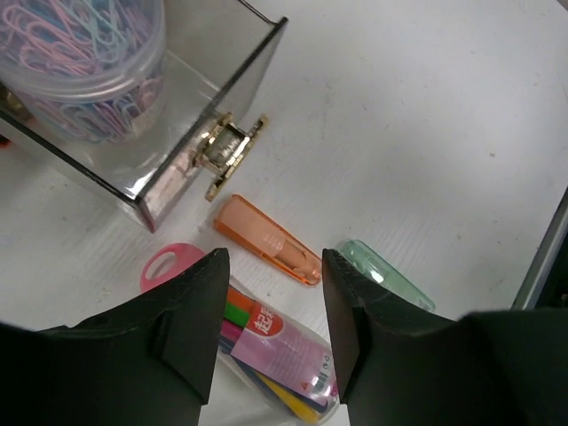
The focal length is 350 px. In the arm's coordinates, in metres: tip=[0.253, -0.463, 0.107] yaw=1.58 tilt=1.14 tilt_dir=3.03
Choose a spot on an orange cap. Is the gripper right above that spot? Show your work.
Orange cap: at (240, 221)
Where the gripper would land: (241, 272)
Offset right in the picture ≈ -0.004 m
Offset up in the picture ≈ 0.033 m
Picture right, in the arm's axes = (cos(yaw), sin(yaw)) = (cos(1.58), sin(1.58)) = (-0.009, 1.000)
Picture up, in the arm's axes = (-sin(yaw), cos(yaw)) = (-1.000, -0.009)
Move = offset right · picture right + offset up · picture up = -0.004 · (-0.009, 1.000) + 0.033 · (-1.000, -0.009) = (-0.033, -0.004) m
Goal = tip + move = (0.253, -0.463) + (-0.033, -0.004) = (0.220, -0.467) m
Length of the move = √((-0.033)² + (-0.004)²) = 0.033 m
Lined up (within 0.02 m)? 0.033 ≥ 0.02, so no
